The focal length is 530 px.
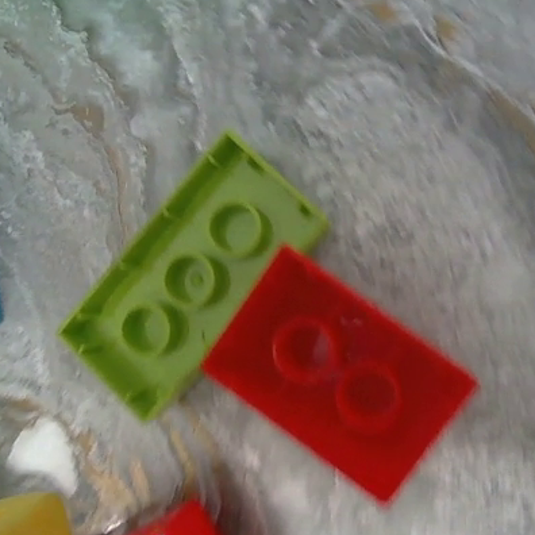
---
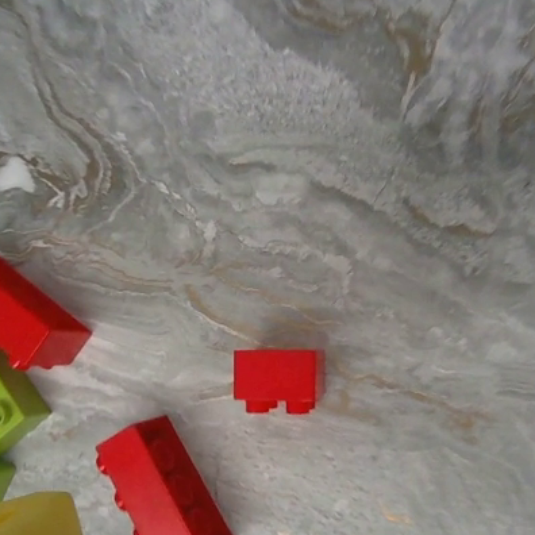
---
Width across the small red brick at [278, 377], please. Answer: Around 2.1 centimetres, I'd say.
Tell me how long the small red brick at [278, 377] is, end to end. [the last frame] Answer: Maybe 3.3 centimetres.
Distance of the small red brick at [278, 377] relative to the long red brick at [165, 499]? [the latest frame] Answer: It's about 6.4 centimetres.
